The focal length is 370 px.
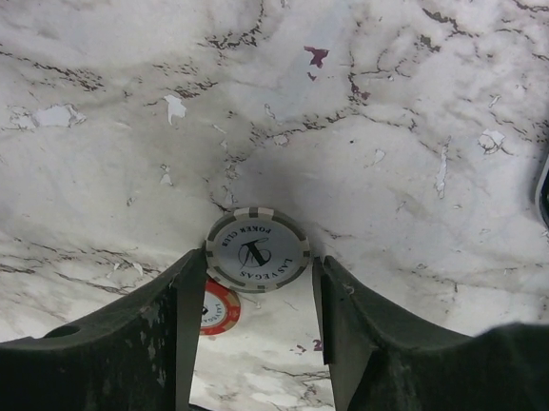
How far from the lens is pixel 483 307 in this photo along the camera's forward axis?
0.163 m

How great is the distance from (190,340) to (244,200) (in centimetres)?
5.2

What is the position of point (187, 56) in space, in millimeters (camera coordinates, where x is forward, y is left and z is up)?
(111, 25, 44)

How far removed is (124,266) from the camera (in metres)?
0.162

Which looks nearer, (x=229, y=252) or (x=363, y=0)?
(x=363, y=0)

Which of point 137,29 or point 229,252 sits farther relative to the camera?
point 229,252

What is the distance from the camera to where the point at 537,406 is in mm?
29

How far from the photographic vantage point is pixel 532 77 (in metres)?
0.108

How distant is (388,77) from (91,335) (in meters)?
0.101

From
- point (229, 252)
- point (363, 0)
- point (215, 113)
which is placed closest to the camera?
point (363, 0)

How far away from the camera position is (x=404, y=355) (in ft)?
0.161

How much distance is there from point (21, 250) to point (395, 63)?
165 mm

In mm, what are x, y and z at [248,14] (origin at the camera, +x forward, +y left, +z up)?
(103, 7, 52)

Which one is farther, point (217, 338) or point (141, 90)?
point (217, 338)

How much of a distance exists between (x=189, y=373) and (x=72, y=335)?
5.9 centimetres

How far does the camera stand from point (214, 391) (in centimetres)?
21.7

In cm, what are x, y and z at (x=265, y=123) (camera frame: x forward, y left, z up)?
(12.1, 0.3, 2.6)

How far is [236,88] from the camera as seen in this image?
11.5 centimetres

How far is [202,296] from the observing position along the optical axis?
14.1 cm

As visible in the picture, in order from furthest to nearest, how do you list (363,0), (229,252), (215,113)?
(229,252)
(215,113)
(363,0)

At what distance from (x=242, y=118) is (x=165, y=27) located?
0.111ft

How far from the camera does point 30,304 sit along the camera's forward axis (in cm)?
18.1

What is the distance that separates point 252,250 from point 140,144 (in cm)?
5.6
